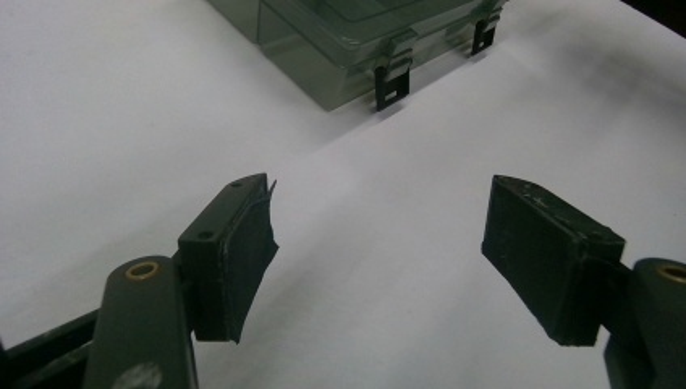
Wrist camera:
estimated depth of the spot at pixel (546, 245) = 78mm
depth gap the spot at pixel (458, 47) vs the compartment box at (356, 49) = 113mm
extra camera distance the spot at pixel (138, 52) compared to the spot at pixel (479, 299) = 27mm
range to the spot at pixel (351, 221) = 164mm
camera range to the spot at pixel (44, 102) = 155mm
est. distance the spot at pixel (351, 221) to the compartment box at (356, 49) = 80mm
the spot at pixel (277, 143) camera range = 177mm
